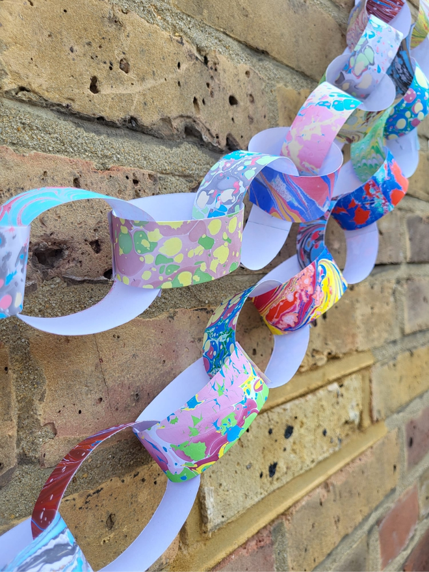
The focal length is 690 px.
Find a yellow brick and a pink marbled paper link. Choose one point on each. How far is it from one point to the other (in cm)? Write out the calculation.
Yellow brick: pixel (281, 449), depth ≈ 52.2 cm
Pink marbled paper link: pixel (317, 127), depth ≈ 43.8 cm
Difference in the image plane ≈ 22.6 cm
Depth difference = 52.2 − 43.8 = 8.4 cm
Straight-line distance = √(difference in the image plane² + depth difference²) = √(22.6² + 8.4²) = 24.1 cm
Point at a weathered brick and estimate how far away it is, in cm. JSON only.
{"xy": [121, 370], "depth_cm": 41.1}
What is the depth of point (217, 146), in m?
0.47
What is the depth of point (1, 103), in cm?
36.1
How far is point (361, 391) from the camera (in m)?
0.63
